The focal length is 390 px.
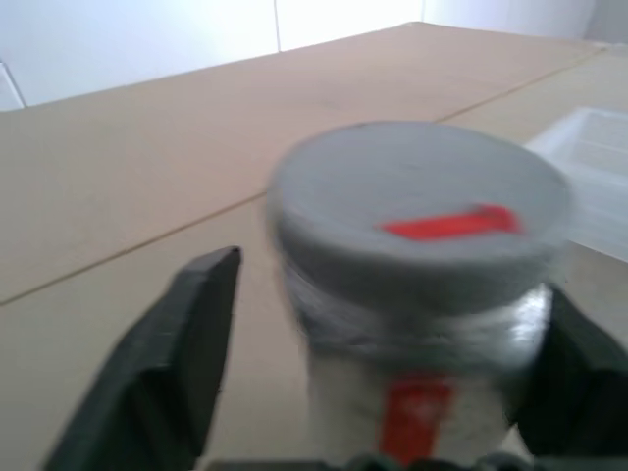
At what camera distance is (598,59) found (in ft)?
1.704

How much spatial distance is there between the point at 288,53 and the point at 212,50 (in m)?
0.132

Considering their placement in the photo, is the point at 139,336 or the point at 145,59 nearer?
the point at 139,336

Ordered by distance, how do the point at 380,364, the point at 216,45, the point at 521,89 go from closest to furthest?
the point at 380,364, the point at 521,89, the point at 216,45

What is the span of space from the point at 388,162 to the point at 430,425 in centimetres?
4.6

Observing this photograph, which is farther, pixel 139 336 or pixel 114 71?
pixel 114 71

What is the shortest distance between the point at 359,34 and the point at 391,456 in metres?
0.810

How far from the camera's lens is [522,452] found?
10.2 cm

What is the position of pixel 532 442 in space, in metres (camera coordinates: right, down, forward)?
(0.040, 0.038, 0.070)

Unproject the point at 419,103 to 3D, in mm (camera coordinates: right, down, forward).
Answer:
(111, -142, 407)

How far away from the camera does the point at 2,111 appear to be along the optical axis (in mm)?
466

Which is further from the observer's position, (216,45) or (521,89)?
(216,45)

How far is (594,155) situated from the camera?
0.865ft

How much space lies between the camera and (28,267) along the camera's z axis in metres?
0.219

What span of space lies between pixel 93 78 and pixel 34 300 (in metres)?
0.428

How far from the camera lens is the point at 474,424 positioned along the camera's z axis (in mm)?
68

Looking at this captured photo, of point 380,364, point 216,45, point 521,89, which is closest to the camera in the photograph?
point 380,364

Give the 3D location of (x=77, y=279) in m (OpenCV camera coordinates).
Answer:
(-0.129, 0.023, 0.208)

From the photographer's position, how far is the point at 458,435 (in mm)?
68

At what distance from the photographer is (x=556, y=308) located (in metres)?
0.069

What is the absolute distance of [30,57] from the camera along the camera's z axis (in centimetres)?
46.3
